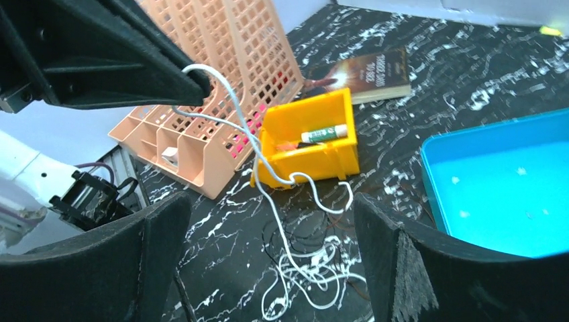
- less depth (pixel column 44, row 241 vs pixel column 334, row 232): Pixel column 334, row 232
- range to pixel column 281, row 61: 56.8 centimetres
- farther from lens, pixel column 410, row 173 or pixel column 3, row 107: Pixel column 410, row 173
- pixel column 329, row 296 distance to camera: 34.5 centimetres
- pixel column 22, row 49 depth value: 13.7 centimetres
